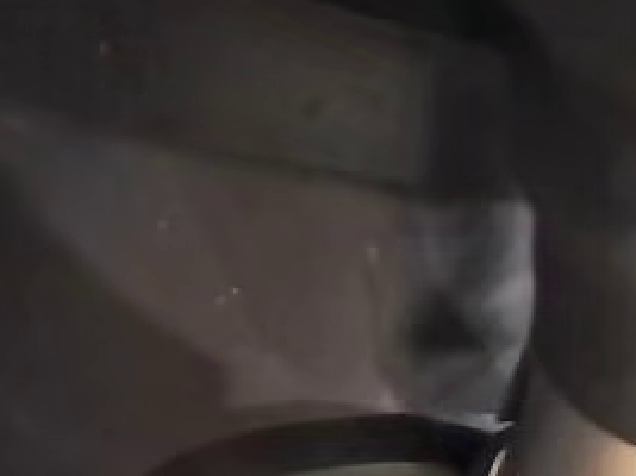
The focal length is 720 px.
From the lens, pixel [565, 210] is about 6.4 cm away.
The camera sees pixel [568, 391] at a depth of 7.3 cm.
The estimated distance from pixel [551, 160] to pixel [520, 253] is 4.1 cm.
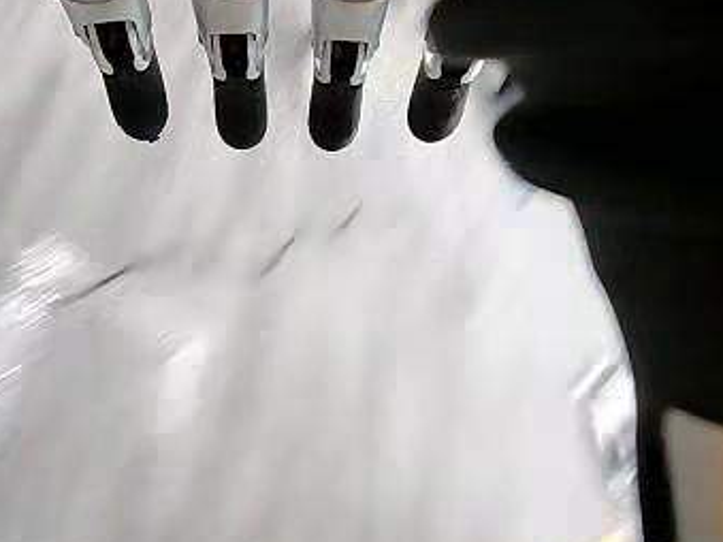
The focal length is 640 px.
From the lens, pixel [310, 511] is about 80.3 cm away.
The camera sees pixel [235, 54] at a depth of 14.9 cm.
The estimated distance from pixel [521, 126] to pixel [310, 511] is 79.6 cm.
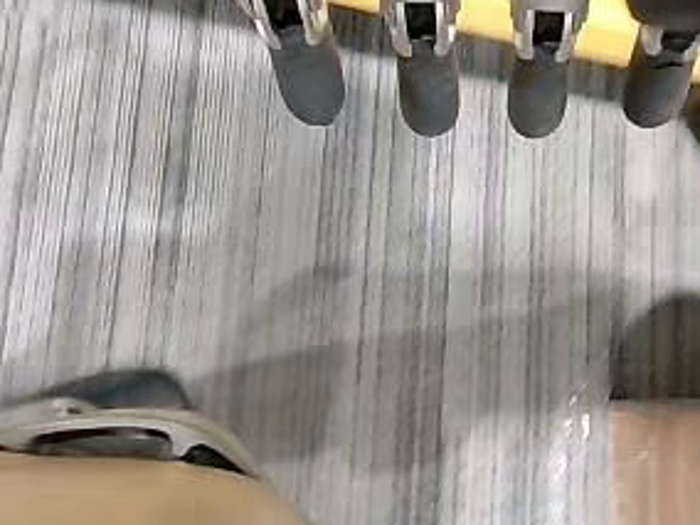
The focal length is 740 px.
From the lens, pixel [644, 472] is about 54.5 cm away.
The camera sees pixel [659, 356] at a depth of 59.2 cm.
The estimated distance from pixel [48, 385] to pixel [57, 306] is 5.3 cm.
